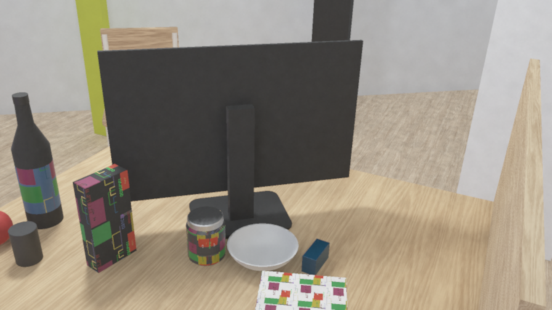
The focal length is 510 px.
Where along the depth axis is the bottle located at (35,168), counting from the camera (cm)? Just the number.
106.8
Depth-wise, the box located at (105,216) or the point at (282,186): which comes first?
box located at (105,216)
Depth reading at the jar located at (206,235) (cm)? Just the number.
99.5
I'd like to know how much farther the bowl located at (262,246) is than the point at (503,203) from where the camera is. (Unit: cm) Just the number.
17.4
